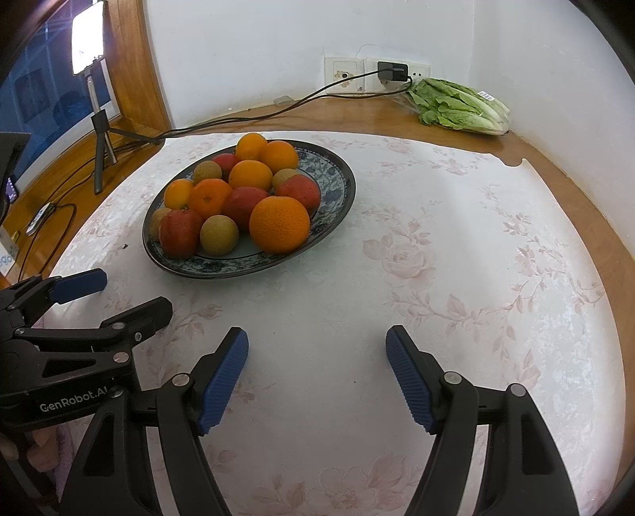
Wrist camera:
distance from the surface at column 366, row 387 to the surface at column 295, row 419?
[1] 3.8 centimeters
[2] 5.5 centimeters
[1]
depth from camera for the surface at column 276, row 415
[1] 1.7 centimeters
[2] 10.0 centimeters
[3] 5.5 centimeters
[4] 3.0 centimeters
[2]
Depth comparison between the surface at column 295, row 419 and the surface at column 231, row 289: which is farther?
[1] the surface at column 295, row 419
[2] the surface at column 231, row 289
[2]
What's the camera depth reading for the surface at column 212, row 312?
[1] 5.2 centimeters
[2] 3.2 centimeters
[3] 13.5 centimeters
[4] 8.4 centimeters
[3]
Estimate how far the surface at column 239, row 79 lies from the surface at column 231, row 289 in the physical scene.
[1] 45.5 centimeters
[2] 88.4 centimeters
[3] 23.4 centimeters
[1]
The surface at column 312, row 65 — depth?
[1] 68.9 centimeters
[2] 37.5 centimeters
[2]
Of the surface at column 366, row 387 and the surface at column 239, row 79, which has the smaller depth?
[1] the surface at column 366, row 387
[2] the surface at column 239, row 79
[1]
